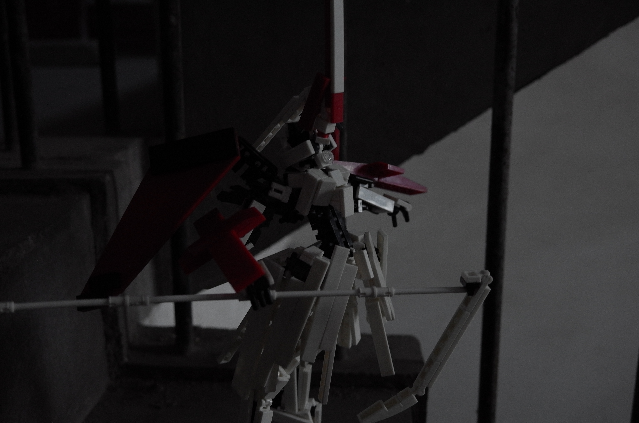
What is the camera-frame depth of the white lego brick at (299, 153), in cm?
44.5
